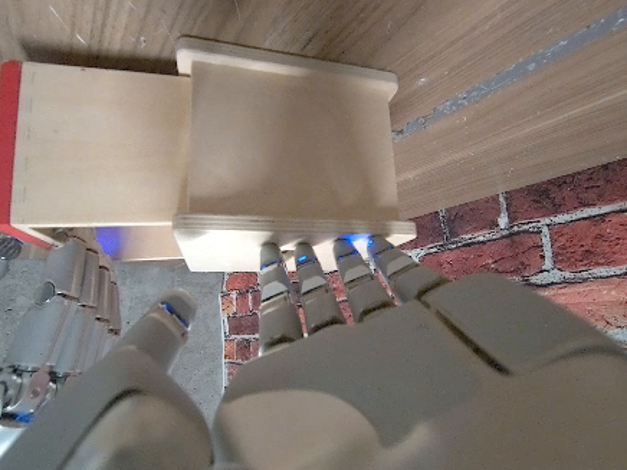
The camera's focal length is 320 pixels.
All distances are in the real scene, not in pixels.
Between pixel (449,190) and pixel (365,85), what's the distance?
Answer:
0.287 m
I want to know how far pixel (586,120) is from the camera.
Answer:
0.310 m
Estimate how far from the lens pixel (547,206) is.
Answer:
0.444 m
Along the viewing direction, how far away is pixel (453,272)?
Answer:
0.532 m
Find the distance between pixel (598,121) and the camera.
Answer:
0.314 m
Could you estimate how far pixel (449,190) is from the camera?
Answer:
0.461 m
